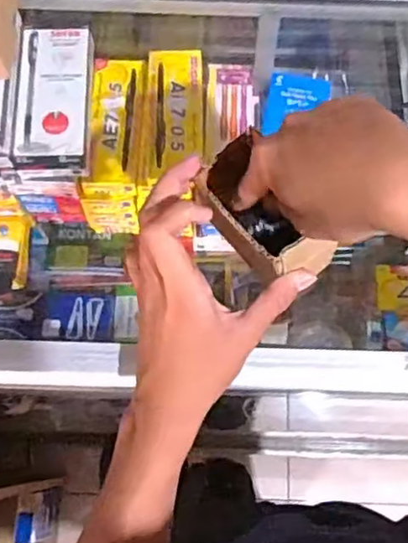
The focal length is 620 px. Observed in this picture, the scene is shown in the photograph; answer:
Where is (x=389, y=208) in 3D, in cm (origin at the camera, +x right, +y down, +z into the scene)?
(9.2, -3.2, 30.4)

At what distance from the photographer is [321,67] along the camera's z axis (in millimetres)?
785

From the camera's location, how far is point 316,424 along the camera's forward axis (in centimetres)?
143.5

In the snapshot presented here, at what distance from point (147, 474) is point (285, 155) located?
0.702 feet

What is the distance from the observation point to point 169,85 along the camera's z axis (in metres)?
0.636

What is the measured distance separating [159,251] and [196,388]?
93 mm

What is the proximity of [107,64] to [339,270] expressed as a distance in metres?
0.506

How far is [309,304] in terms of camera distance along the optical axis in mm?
1001

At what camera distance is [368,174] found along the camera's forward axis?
30.6 centimetres

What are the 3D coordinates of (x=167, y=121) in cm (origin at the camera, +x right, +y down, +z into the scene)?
(-3.7, -15.2, 62.6)

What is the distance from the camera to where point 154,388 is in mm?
397

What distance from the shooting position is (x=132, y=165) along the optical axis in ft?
2.078

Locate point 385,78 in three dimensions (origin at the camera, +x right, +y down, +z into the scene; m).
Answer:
(0.230, -0.245, 0.773)

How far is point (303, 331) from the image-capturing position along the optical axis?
3.289ft

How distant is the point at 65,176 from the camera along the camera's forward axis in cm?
60.1

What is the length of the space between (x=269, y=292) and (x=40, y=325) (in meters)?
0.528
